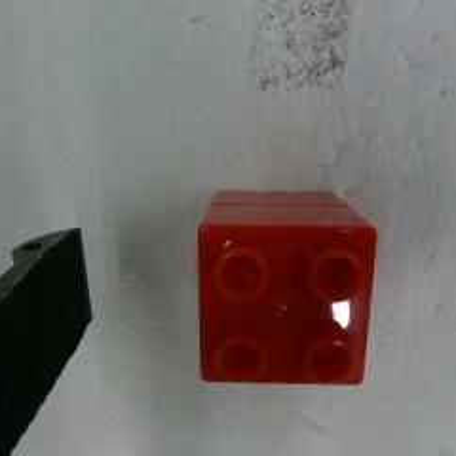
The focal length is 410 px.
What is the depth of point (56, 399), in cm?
12.9
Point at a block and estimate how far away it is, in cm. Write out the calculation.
Position in the image: (285, 301)
Edges: (200, 288), (371, 288)
Size in pixels = 371 - 200 = 171 px
Actual size ≈ 3.1 cm
Distance from the camera = focal length · actual size / size in pixels = 410 · 3.1 / 171 = 7.4 cm
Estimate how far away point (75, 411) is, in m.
0.13
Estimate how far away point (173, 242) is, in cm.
11.7
